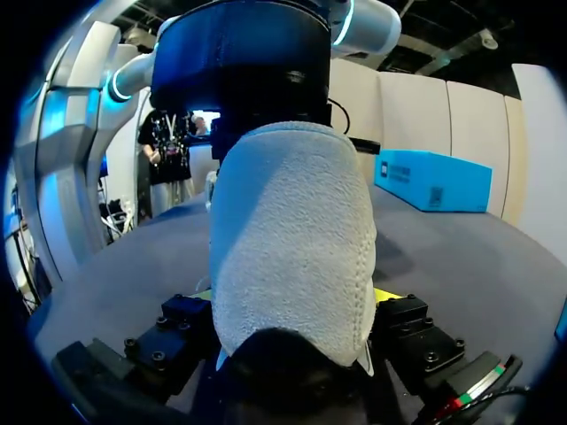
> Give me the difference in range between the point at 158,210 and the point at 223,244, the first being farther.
106.8 cm
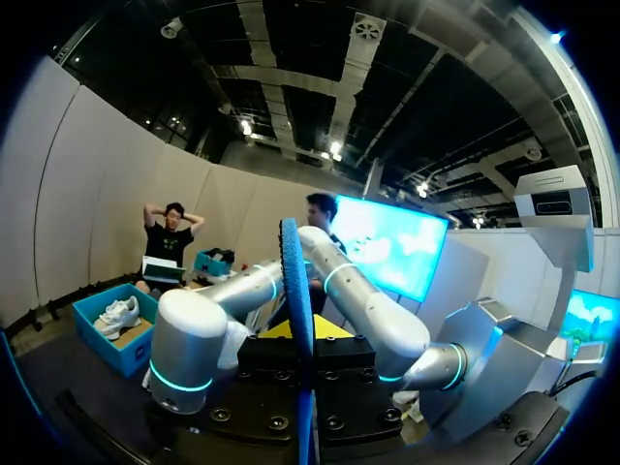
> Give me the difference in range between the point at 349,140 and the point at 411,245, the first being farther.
398.5 cm
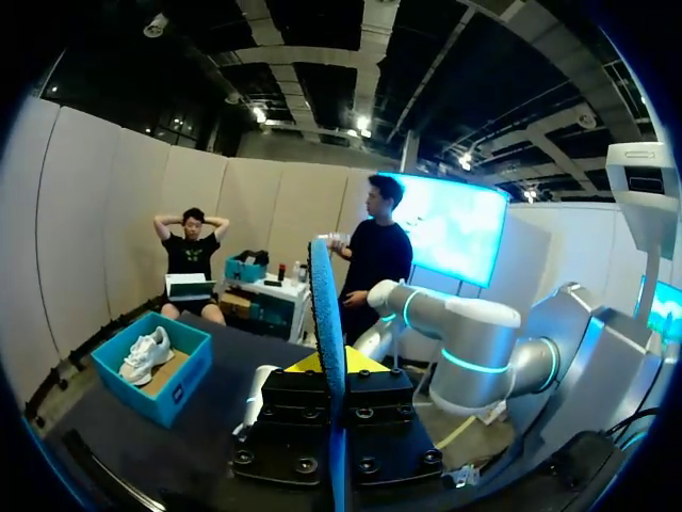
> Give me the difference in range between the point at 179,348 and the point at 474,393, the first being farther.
43.7 cm
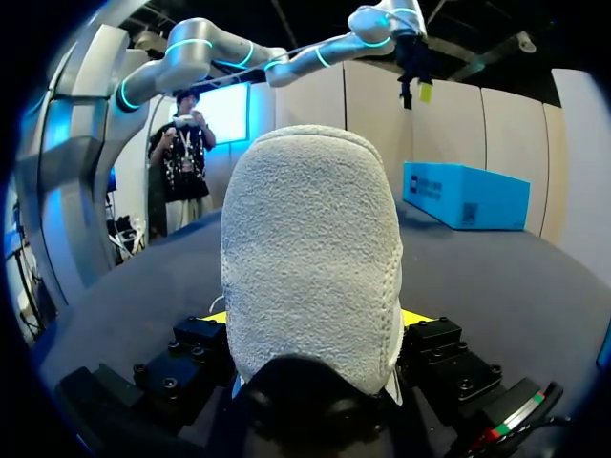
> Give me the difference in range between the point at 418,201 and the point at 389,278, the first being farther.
48.3 cm
